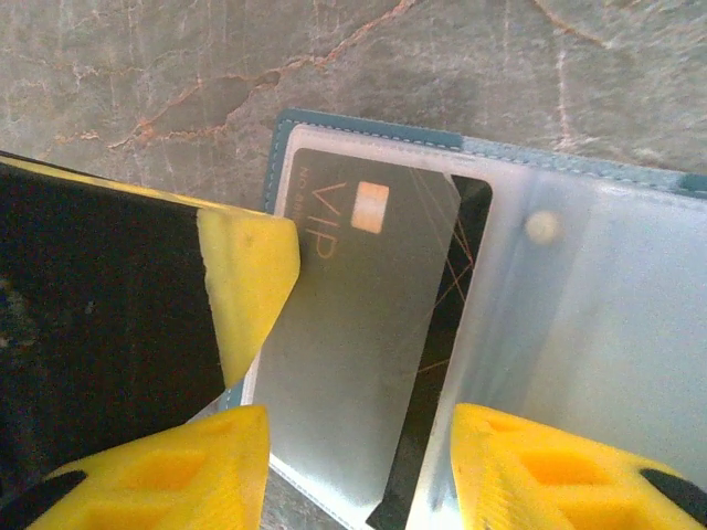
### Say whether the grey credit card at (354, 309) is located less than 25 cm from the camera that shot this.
Yes.

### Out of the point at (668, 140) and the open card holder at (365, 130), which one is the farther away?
The open card holder at (365, 130) is more distant.

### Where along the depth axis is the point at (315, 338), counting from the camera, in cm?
The depth is 11.4 cm.

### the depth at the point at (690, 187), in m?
Roughly 0.078 m.

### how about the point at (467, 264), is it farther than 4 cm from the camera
Yes.

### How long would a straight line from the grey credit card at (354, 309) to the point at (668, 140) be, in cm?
7.4 cm or so.

